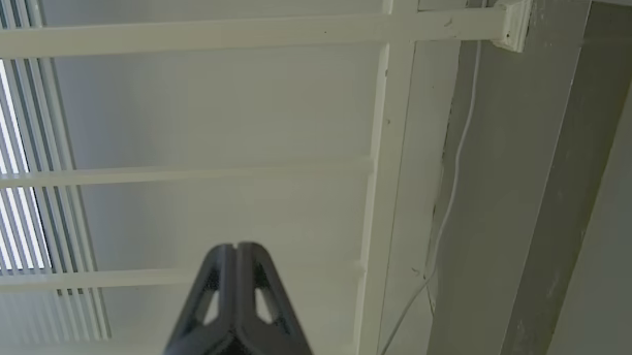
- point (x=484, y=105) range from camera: 78.6 cm
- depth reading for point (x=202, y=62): 96.6 cm
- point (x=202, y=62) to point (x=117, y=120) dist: 20.6 cm
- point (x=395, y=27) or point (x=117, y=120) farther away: point (x=117, y=120)
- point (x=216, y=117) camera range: 101.7 cm
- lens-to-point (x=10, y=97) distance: 80.2 cm
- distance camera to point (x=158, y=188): 104.2 cm
